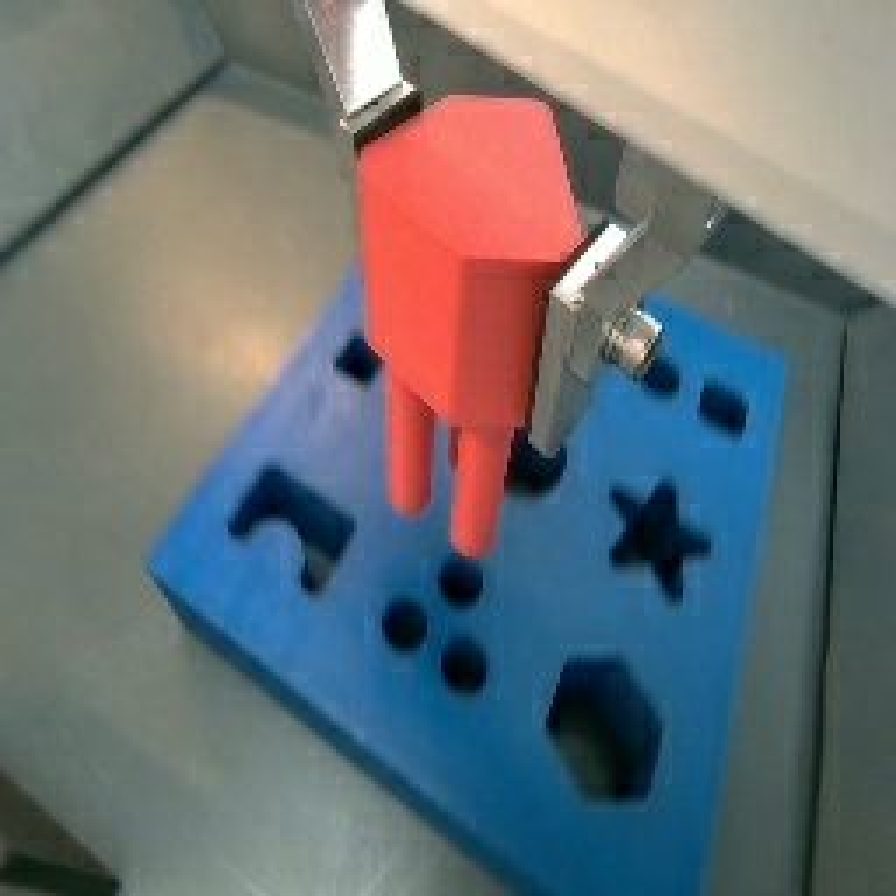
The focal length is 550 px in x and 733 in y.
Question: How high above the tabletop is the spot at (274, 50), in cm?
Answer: About 2.1 cm

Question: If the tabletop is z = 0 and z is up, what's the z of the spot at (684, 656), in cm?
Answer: About 4.8 cm

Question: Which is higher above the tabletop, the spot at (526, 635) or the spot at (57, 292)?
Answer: The spot at (526, 635)

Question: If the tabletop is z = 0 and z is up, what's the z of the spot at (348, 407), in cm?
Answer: About 4.9 cm

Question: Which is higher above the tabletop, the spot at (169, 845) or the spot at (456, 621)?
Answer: The spot at (456, 621)

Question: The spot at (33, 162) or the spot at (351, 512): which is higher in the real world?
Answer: The spot at (351, 512)

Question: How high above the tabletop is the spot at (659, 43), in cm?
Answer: About 22.1 cm

